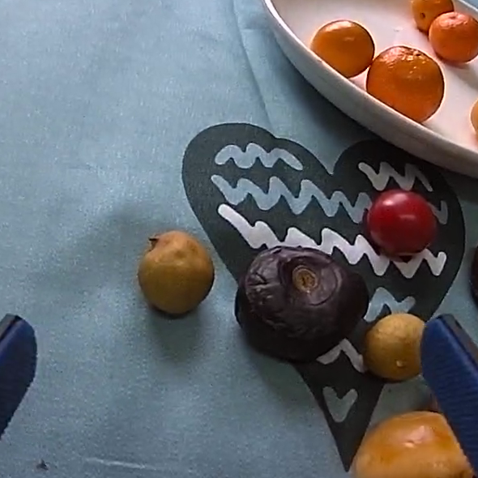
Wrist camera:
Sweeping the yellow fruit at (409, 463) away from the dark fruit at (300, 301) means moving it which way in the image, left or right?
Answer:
right
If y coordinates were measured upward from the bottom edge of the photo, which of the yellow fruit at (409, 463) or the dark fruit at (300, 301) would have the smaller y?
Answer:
the yellow fruit
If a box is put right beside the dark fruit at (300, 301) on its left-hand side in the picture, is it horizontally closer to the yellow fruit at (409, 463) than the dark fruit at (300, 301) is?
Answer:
no
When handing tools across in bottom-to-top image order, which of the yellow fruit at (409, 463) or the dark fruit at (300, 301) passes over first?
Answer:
the yellow fruit
